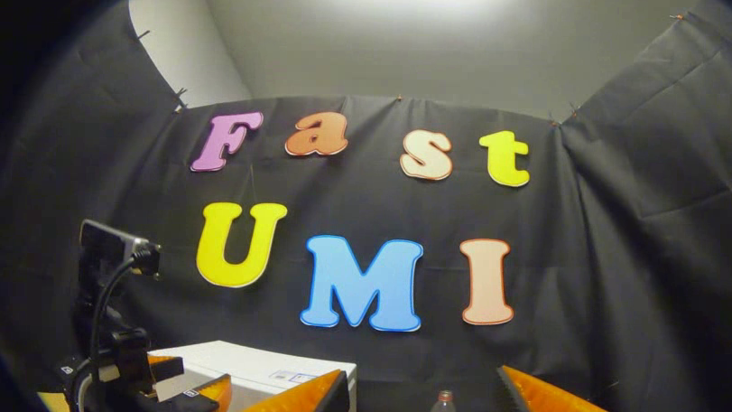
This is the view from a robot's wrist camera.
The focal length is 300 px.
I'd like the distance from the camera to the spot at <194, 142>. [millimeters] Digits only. 1053
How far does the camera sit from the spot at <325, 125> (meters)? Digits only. 1.04
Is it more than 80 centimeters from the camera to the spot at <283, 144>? Yep.
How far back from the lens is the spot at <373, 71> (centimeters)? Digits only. 221
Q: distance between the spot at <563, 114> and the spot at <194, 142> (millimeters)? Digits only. 1568
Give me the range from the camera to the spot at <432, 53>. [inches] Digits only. 75
